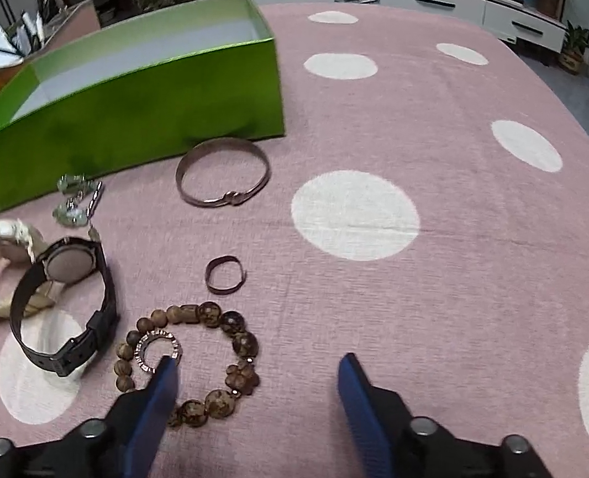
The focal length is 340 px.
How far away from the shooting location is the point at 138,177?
0.220 meters

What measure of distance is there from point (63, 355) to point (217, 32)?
35.9 cm

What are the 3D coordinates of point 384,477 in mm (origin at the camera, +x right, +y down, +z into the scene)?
(23, 56, 65)

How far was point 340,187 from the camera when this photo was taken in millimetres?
202

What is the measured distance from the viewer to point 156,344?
14.5 centimetres

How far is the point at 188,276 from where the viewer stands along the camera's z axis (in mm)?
168

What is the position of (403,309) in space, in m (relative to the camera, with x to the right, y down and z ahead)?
(0.052, 0.032, 0.151)

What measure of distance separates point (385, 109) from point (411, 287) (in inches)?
6.42

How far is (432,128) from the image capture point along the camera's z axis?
0.793 ft

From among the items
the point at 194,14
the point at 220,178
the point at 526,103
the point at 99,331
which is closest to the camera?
the point at 99,331

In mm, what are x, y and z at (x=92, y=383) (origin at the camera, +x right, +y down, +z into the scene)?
(-96, 68, 132)

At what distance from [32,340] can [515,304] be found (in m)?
0.267

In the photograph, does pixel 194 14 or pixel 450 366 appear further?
pixel 194 14

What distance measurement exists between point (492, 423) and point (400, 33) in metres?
0.456

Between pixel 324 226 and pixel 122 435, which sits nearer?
pixel 122 435

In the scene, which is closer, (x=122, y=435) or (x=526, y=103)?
(x=122, y=435)

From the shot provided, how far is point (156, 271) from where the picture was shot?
0.170 meters

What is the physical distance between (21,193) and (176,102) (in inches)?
6.05

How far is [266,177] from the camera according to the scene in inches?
8.09

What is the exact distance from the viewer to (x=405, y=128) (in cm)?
24.0

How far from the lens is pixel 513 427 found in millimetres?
112

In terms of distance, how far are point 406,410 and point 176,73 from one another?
0.204 meters

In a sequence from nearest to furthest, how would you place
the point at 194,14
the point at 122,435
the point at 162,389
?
the point at 122,435, the point at 162,389, the point at 194,14
